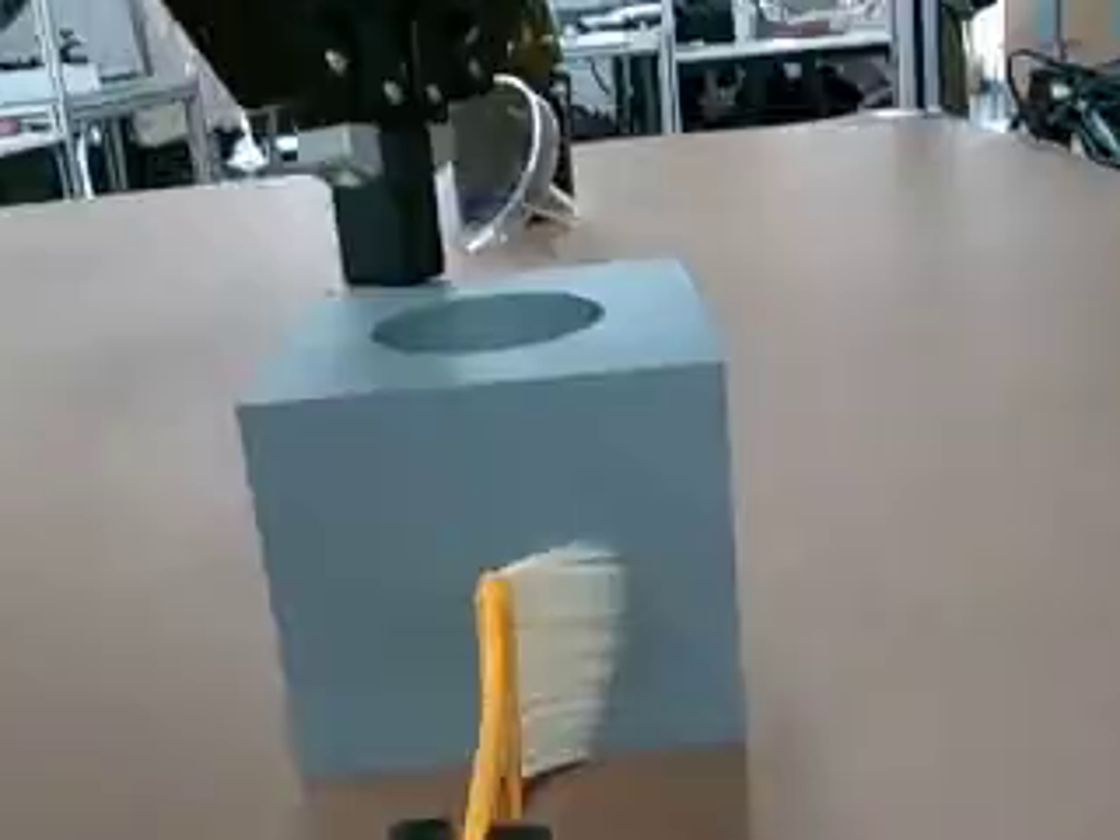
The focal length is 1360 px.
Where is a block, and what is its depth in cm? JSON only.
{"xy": [435, 432], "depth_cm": 24.5}
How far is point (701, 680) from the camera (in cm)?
26.5
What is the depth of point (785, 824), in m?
0.244
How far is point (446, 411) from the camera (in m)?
0.244
